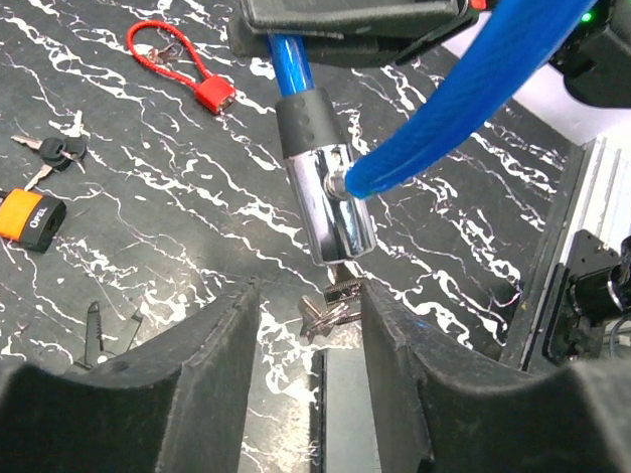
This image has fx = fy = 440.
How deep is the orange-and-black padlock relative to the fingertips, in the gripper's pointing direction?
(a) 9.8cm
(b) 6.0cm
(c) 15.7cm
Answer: c
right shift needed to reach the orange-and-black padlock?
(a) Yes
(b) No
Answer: b
